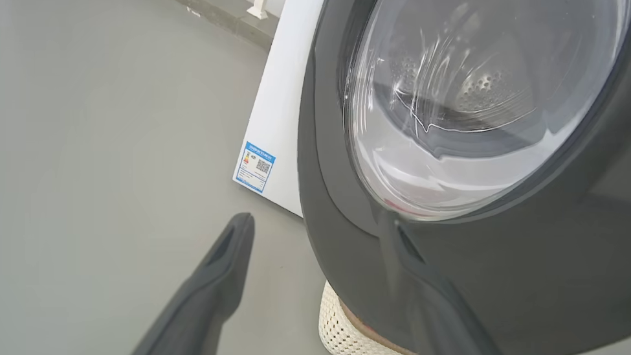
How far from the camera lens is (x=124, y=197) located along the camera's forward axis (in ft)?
2.10

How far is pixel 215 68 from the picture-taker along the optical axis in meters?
1.16

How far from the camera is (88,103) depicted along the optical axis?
2.617 feet

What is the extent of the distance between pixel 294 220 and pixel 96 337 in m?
0.45

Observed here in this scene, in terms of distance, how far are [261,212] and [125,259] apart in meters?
0.30

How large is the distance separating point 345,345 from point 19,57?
1.09 metres

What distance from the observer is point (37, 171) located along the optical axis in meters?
0.61

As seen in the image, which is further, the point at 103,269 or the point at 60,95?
the point at 60,95

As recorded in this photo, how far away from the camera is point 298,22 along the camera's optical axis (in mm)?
519

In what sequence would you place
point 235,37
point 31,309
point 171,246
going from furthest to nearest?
point 235,37 > point 171,246 > point 31,309

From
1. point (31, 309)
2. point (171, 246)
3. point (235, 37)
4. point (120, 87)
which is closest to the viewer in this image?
point (31, 309)

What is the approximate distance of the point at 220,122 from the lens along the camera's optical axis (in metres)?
0.94

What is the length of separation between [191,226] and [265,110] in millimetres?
285

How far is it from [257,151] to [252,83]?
0.58 m

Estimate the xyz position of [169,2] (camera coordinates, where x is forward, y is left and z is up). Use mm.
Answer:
(1463, 666, 803)

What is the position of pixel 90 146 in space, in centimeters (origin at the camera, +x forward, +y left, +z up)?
(70.5, 50.5, 6.9)

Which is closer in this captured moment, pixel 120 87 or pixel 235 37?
pixel 120 87

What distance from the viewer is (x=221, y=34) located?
140.9cm

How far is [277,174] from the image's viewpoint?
2.305ft

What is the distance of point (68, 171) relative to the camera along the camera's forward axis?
0.64 metres

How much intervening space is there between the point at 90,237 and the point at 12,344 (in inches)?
7.71

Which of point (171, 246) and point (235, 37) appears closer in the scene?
point (171, 246)

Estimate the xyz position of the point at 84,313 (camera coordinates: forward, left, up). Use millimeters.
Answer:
(464, 354, -209)
